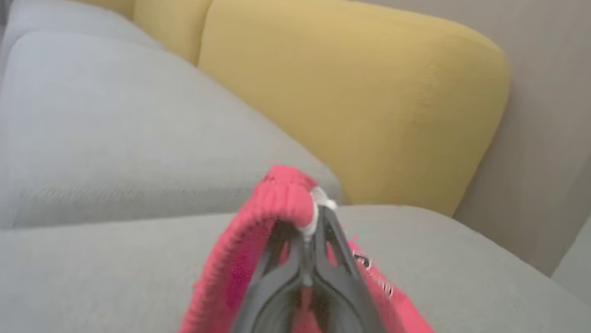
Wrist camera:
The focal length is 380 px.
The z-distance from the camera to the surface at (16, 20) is 58.8 inches.
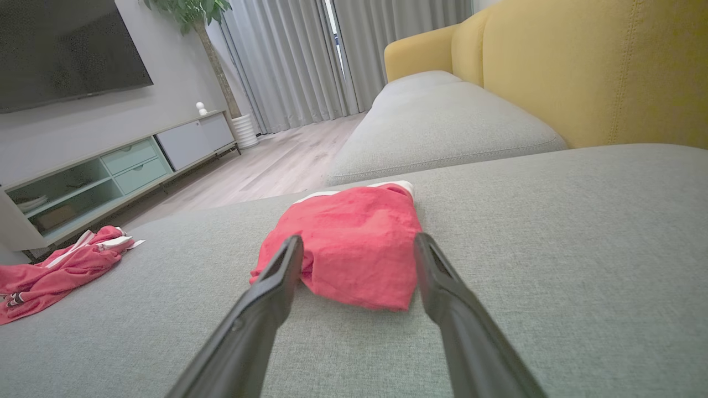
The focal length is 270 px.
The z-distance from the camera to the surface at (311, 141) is 109.2 inches.
